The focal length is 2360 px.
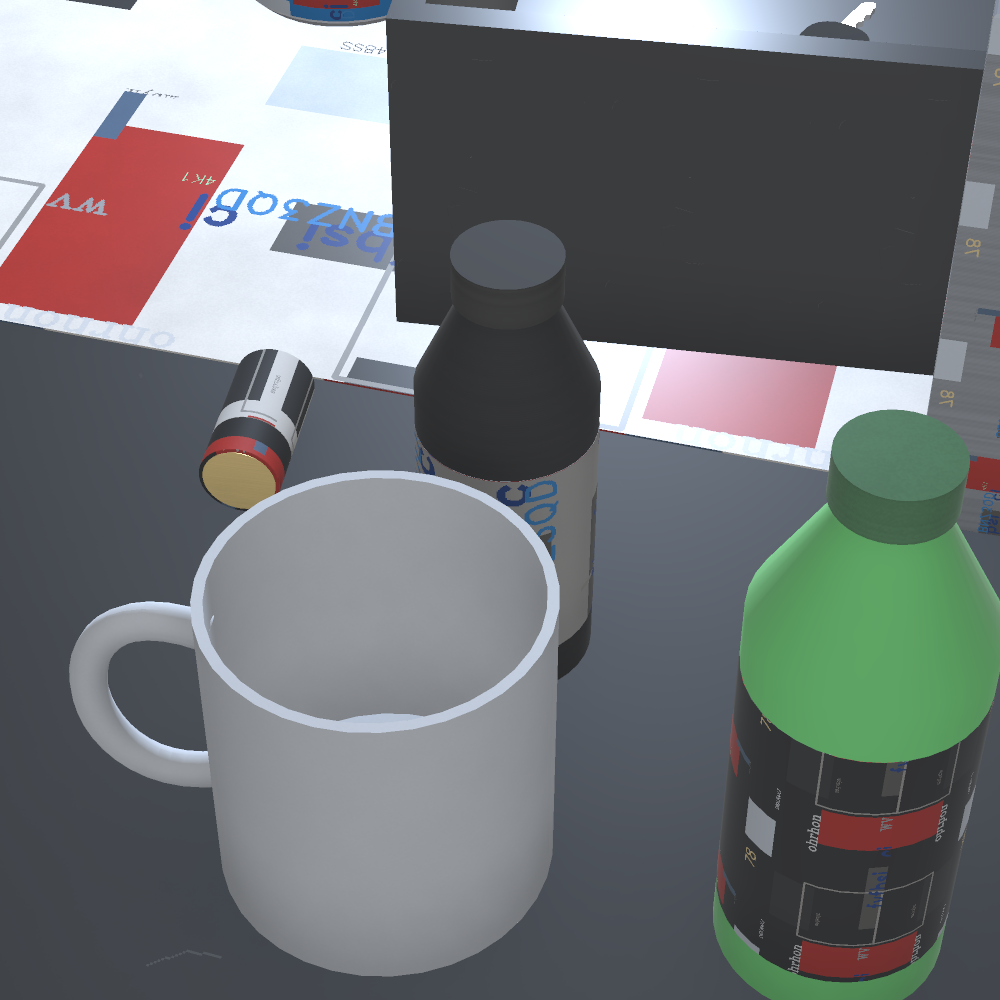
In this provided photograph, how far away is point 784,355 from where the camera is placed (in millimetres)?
796

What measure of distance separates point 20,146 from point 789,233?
306 millimetres

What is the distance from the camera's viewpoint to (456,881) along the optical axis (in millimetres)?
595

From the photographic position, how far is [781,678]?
535 millimetres

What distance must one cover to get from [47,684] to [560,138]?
0.772ft

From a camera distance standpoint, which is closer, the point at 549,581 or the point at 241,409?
the point at 549,581

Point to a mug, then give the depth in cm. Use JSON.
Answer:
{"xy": [363, 645], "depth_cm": 65.6}

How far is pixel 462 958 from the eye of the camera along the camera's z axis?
0.618 meters

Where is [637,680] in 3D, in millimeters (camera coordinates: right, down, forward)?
(40, 53, 691)

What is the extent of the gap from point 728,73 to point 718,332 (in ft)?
0.334

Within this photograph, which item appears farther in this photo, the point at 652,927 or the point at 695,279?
the point at 695,279

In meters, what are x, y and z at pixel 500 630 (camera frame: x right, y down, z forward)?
(0.000, 0.035, 0.634)

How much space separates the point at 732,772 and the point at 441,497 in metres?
0.105

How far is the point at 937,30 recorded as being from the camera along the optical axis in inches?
37.21

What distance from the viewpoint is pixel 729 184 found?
75.3 cm

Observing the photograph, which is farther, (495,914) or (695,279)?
(695,279)

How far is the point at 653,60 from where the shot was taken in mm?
726

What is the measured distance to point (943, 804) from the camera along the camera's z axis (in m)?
0.556
